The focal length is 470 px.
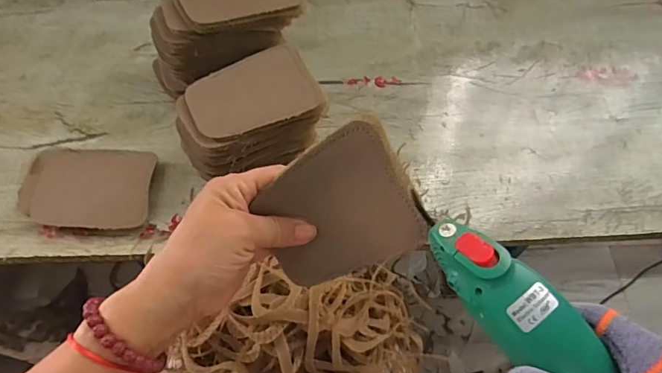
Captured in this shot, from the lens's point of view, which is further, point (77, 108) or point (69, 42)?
point (69, 42)

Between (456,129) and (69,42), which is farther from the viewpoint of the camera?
(69,42)

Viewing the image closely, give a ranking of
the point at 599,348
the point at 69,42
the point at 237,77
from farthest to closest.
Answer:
the point at 69,42, the point at 237,77, the point at 599,348

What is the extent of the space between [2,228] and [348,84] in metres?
0.40

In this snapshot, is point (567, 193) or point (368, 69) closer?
point (567, 193)

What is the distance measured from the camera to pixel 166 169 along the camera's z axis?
1.667 ft

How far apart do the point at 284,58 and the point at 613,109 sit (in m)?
0.40

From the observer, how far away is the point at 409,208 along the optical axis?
0.29m

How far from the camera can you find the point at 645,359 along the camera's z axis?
8.79 inches

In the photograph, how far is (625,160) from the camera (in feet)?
1.72

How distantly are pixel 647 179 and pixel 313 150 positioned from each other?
418 millimetres

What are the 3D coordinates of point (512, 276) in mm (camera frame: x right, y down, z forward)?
(96, 48, 245)

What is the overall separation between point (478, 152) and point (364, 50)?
201mm

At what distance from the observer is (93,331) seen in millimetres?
262

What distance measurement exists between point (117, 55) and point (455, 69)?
427 millimetres

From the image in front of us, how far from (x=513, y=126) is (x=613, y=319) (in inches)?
13.56

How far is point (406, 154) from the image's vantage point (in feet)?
1.73

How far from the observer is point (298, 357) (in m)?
0.38

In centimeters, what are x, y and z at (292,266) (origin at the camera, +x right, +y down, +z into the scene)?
(-2.7, 5.7, 33.1)

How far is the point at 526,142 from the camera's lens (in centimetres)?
53.8

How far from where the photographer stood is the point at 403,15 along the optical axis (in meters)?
0.65

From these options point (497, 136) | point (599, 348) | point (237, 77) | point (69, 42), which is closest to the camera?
point (599, 348)

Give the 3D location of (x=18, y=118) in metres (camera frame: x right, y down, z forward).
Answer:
(-0.360, -0.078, 0.551)
